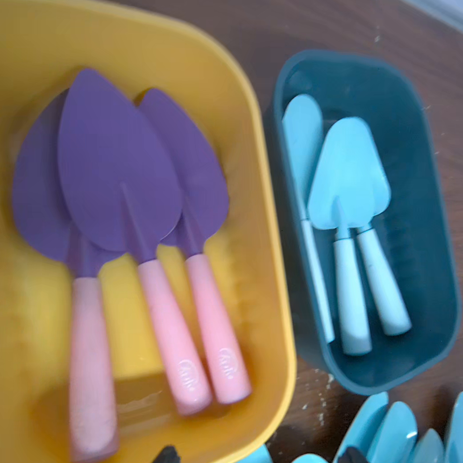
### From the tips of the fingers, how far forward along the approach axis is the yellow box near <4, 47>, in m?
0.133 m along the approach axis.

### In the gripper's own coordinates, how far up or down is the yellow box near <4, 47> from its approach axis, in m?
Shift 0.116 m up.

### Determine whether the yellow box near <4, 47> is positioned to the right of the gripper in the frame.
no

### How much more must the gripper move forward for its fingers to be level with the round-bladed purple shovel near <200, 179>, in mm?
161 mm in the pointing direction.

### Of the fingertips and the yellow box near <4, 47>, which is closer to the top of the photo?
The yellow box near <4, 47> is closer to the top edge than the fingertips.

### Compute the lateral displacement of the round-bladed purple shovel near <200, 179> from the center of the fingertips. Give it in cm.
That's 4.0 cm to the left.

